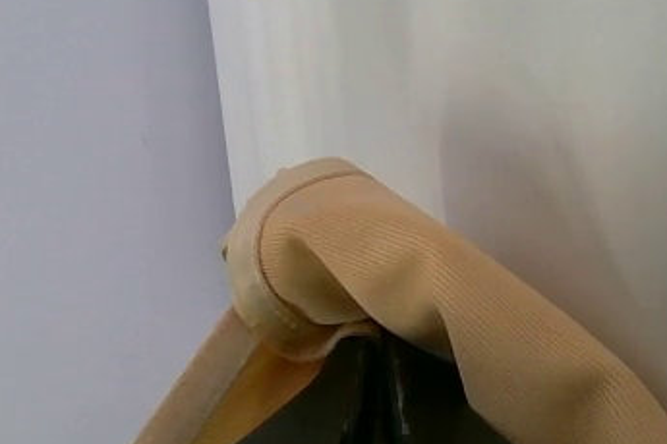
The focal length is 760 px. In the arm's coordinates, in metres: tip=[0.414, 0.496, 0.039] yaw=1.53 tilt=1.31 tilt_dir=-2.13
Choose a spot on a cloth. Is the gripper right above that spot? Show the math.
Cloth: pixel (333, 257)
Where the gripper would land: (455, 327)
Offset right in the picture ≈ 0.017 m (measured in the arm's xy plane; from this camera angle, the point appears left of the landing spot)
Offset up in the picture ≈ 0.026 m
Picture right, in the arm's axes = (cos(yaw), sin(yaw)) = (cos(1.53), sin(1.53)) = (0.041, 0.999)
Picture up, in the arm's axes = (-sin(yaw), cos(yaw)) = (-0.999, 0.041)
Move = offset right · picture right + offset up · picture up = 0.017 · (0.041, 0.999) + 0.026 · (-0.999, 0.041) = (-0.025, 0.018) m
Goal = tip + move = (0.414, 0.496) + (-0.025, 0.018) = (0.389, 0.514) m
Length of the move = √((-0.025)² + 0.018²) = 0.031 m
Lined up (within 0.02 m)? 0.031 ≥ 0.02, so no
